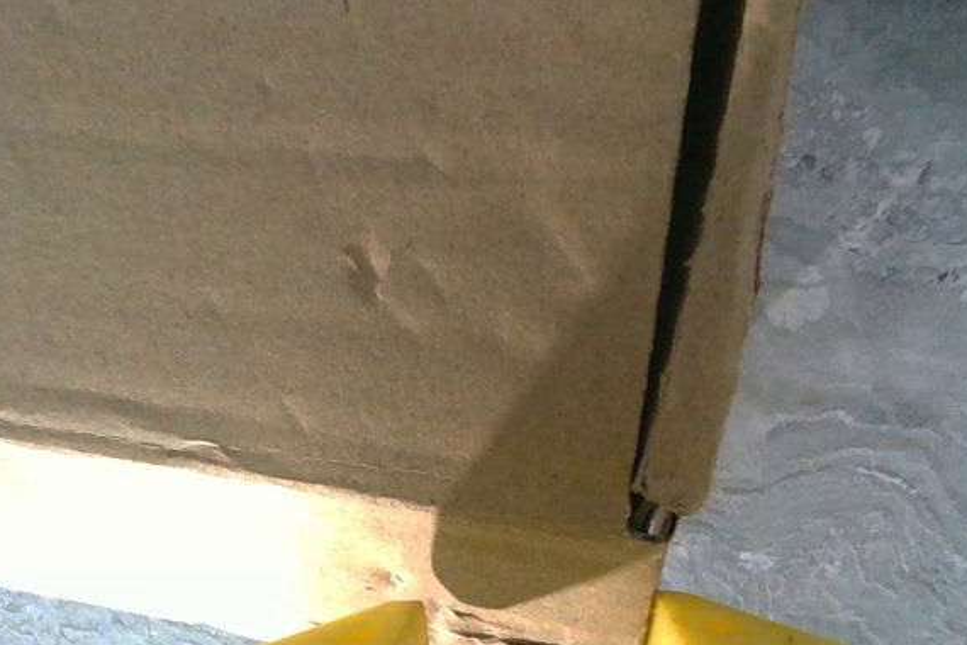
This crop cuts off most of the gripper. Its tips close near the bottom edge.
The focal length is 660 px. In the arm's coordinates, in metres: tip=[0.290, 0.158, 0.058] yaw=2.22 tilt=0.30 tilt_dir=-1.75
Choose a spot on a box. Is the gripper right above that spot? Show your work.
Box: pixel (323, 224)
Going straight down, the gripper lands at: (535, 628)
Offset right in the image ≈ -0.023 m
Offset up in the image ≈ 0.056 m
Image right, in the arm's axes = (cos(yaw), sin(yaw)) = (cos(2.22), sin(2.22)) = (-0.605, 0.797)
Image up, in the arm's axes = (-sin(yaw), cos(yaw)) = (-0.797, -0.605)
Move = offset right × image right + offset up × image up = -0.023 × (-0.605, 0.797) + 0.056 × (-0.797, -0.605) = (-0.031, -0.052) m
Target = tip + move = (0.290, 0.158) + (-0.031, -0.052) = (0.259, 0.106) m
Length of the move = √((-0.031)² + (-0.052)²) = 0.061 m
Lined up (within 0.02 m)? 0.061 ≥ 0.02, so no
